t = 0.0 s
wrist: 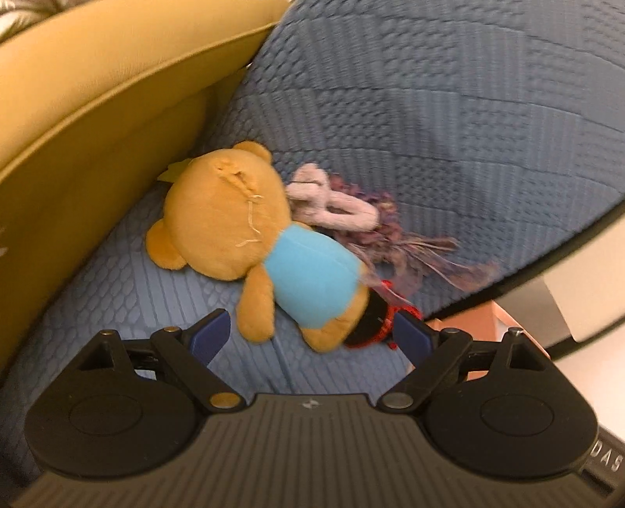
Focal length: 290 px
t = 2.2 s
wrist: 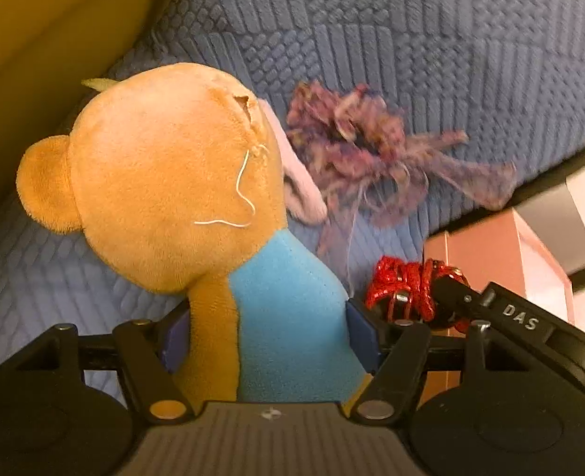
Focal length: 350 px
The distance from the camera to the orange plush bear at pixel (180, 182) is 0.119 m.
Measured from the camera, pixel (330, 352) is 0.128 m away.
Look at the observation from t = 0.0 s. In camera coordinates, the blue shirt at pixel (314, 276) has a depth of 0.245 m.
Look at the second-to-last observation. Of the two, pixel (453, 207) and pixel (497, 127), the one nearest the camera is pixel (497, 127).
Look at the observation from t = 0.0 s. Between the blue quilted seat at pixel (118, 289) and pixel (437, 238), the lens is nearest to the blue quilted seat at pixel (118, 289).
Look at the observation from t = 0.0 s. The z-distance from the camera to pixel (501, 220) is 0.259 m.
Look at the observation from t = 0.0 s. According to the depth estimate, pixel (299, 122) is 0.249 m from the camera.
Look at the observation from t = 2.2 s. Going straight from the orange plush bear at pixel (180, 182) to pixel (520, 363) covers 0.122 m.
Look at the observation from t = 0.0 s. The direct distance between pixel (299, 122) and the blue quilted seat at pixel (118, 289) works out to 0.217 m.
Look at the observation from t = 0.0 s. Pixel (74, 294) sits 0.184 m from the camera.
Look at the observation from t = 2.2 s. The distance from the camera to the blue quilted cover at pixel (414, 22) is 0.213 m.
